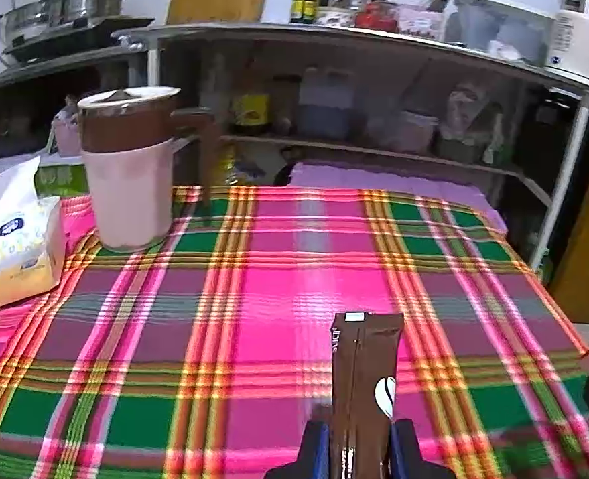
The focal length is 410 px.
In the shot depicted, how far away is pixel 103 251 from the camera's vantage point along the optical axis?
356 millimetres

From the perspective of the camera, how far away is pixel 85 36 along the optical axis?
0.84m

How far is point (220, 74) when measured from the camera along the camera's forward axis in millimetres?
1121

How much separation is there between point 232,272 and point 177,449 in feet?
0.54

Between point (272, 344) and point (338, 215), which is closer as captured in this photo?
point (272, 344)

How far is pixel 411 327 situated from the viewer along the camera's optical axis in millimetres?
272

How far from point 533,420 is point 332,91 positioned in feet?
3.52

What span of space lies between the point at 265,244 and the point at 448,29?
3.650 ft

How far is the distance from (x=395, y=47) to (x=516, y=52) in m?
0.31

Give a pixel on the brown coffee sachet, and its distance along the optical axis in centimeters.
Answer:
(364,413), 10.8 centimeters

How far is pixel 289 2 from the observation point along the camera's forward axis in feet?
3.73

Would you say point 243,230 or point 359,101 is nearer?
point 243,230

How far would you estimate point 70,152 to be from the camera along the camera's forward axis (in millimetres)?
946

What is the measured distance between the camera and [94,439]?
0.18m

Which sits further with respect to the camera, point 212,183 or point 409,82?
point 409,82

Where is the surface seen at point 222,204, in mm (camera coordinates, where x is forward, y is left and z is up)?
(438, 78, 39)

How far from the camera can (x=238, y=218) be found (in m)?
0.42

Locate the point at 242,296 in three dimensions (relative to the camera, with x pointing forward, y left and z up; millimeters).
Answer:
(298, 38, -41)
